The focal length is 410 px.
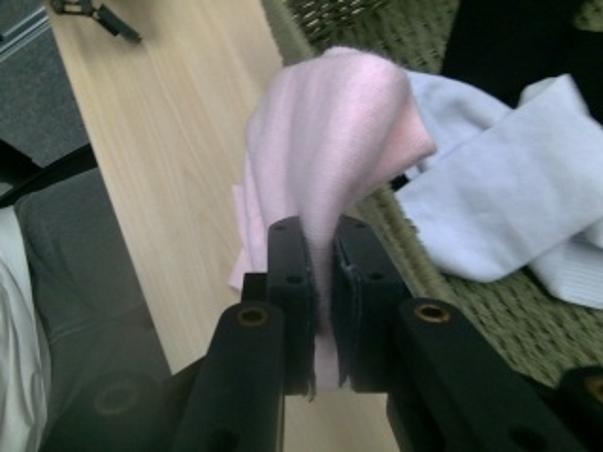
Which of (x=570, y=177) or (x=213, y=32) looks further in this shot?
(x=213, y=32)

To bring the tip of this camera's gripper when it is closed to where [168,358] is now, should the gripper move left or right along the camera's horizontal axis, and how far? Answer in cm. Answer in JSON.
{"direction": "left", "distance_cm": 10.6}

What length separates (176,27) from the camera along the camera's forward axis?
0.360 metres

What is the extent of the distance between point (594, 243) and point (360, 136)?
0.724 feet

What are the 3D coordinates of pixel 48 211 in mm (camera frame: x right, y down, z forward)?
(-276, -15, 430)

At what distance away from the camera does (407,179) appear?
0.276 m

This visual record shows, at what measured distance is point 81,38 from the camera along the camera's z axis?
380mm

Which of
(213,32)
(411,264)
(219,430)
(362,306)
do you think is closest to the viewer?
(219,430)

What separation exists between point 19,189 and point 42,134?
75.4 cm

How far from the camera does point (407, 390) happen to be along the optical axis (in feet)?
0.236

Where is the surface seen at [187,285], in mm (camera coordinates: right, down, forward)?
(-90, 47, 319)

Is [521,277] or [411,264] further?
[521,277]

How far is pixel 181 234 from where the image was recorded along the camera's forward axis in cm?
32.7

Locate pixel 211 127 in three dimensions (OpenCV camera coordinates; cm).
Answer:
(-7.5, -8.2, 33.7)

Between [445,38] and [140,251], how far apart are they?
0.946 feet

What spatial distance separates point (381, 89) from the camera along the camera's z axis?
9.2cm

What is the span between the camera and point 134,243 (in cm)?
33.4

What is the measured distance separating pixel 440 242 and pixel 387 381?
7.73 inches

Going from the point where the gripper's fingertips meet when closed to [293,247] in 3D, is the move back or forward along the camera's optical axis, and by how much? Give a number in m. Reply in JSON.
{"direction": "back", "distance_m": 0.021}

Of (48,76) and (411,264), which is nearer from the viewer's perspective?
(411,264)

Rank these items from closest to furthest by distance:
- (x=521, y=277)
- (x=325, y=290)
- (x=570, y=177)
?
1. (x=325, y=290)
2. (x=570, y=177)
3. (x=521, y=277)

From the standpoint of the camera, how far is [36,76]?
3.985 feet

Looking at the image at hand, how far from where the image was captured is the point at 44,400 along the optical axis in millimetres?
381

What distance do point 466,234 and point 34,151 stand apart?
130.6cm

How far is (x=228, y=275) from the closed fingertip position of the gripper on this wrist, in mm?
212

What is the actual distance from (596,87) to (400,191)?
0.148m

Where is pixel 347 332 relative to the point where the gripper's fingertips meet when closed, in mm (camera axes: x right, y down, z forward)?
(6, 15, -29)
